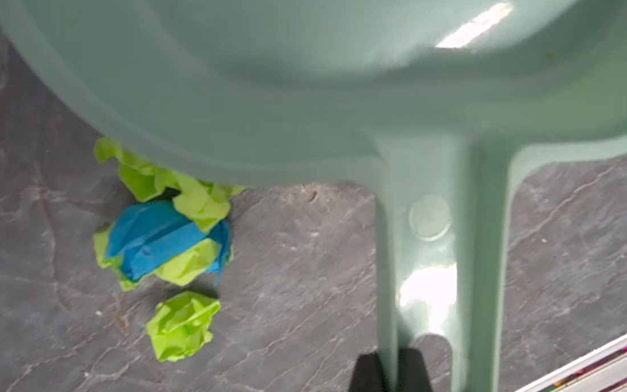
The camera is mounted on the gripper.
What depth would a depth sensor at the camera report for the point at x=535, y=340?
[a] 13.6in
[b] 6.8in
b
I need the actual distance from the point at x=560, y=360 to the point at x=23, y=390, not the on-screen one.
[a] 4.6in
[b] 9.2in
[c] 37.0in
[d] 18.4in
b
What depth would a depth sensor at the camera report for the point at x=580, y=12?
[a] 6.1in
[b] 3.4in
b
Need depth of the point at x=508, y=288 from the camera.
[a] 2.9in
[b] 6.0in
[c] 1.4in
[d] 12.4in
b
